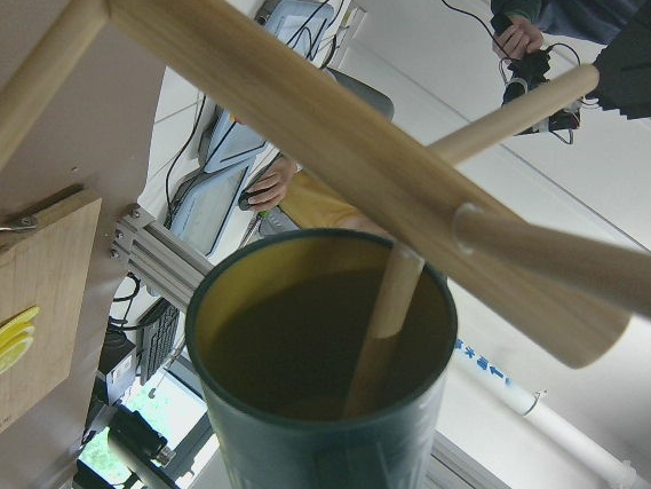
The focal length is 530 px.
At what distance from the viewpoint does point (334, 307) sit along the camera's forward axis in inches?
7.98

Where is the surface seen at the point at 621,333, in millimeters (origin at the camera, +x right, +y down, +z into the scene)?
(74, 22, 132)

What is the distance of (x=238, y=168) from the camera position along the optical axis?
1.009 metres

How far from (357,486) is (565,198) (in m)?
2.475

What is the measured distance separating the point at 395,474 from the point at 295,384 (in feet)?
0.264

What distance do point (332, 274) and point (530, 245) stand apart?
0.309ft

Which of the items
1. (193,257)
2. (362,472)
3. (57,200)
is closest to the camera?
(362,472)

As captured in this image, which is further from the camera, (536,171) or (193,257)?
(536,171)

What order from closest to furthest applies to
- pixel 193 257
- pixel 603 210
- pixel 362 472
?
pixel 362 472
pixel 193 257
pixel 603 210

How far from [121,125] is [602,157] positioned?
2.251 m

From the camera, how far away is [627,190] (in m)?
2.251

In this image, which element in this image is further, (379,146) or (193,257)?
(193,257)

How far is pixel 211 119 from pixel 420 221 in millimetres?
752

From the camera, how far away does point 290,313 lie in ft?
0.666

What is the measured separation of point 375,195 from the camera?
14.2 centimetres

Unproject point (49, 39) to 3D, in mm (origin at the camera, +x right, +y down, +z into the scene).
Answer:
(-70, -52, 134)

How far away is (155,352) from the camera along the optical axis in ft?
4.457

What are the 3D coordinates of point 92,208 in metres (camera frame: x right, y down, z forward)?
(-0.197, -0.030, 0.448)

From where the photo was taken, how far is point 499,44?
3.576 feet

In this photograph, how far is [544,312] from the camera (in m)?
0.135

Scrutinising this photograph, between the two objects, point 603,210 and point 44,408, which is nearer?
point 44,408

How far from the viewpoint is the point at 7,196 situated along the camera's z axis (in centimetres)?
37.2

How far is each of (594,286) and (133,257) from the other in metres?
0.516
